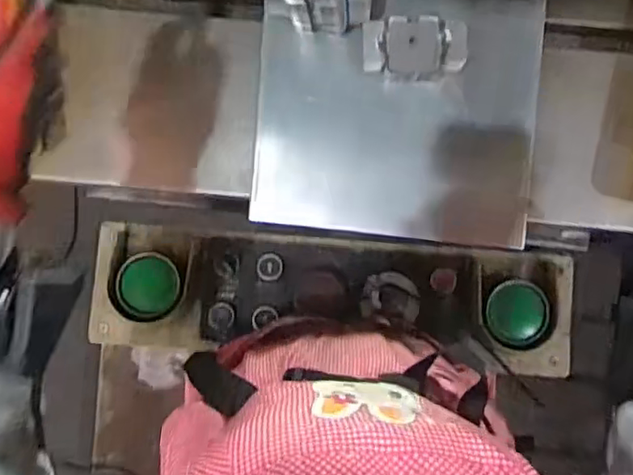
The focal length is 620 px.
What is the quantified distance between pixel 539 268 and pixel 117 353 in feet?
3.708

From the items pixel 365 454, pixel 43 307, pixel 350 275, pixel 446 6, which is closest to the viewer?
pixel 365 454

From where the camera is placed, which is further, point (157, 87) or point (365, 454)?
point (157, 87)

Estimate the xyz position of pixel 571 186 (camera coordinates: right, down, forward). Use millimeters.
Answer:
(246, -50, 585)

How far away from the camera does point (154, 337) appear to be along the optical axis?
2.383 ft

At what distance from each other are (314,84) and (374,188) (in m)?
0.115

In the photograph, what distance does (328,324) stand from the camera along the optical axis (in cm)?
59.8

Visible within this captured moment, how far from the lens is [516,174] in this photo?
58.6 cm

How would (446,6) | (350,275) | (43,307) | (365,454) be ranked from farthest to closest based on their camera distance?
(350,275)
(446,6)
(43,307)
(365,454)

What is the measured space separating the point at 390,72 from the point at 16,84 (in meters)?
0.330

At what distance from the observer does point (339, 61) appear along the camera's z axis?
587mm

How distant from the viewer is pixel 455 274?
2.345 ft

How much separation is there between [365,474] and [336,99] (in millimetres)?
387

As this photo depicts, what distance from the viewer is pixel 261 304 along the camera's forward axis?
0.724 metres

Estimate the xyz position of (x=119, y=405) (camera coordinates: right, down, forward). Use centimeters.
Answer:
(-47.3, 40.5, 150.7)

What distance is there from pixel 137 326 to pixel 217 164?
0.237 metres

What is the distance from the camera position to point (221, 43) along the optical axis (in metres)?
0.591

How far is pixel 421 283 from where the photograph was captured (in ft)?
2.344

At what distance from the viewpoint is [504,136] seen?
1.913 ft

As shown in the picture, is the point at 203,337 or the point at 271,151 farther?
the point at 203,337

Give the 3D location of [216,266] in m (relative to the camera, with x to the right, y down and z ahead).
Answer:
(-0.116, 0.033, 0.724)

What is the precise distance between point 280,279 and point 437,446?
431 millimetres
